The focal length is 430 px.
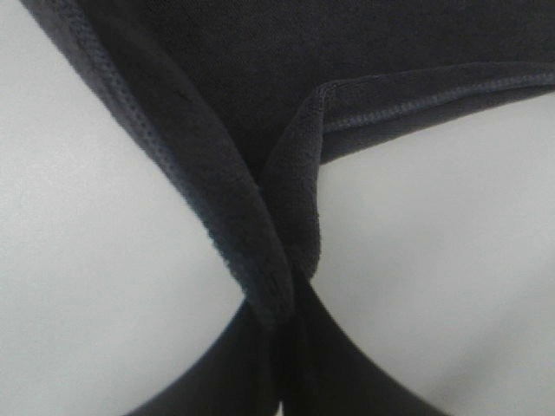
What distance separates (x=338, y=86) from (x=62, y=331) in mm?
144

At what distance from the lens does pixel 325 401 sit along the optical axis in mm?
63

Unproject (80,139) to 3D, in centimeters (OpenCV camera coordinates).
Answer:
(-7.7, -2.1, 17.0)

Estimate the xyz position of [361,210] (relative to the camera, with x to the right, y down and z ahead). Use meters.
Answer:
(0.038, 0.008, 0.195)

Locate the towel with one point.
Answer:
[259, 190]

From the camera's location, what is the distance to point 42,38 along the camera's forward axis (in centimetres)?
16.9

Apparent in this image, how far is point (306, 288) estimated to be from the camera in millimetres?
106

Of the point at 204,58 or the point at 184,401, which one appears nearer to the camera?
the point at 184,401

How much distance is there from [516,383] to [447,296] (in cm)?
5.5

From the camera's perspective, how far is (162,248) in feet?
0.571

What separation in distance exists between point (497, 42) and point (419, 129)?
0.188 ft

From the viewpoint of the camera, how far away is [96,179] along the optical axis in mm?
170

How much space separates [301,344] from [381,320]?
0.403 ft

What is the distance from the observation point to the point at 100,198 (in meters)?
0.170

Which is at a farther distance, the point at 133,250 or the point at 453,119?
the point at 453,119

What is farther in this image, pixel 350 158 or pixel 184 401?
pixel 350 158

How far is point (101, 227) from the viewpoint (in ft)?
0.555

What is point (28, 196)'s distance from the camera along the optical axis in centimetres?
16.4
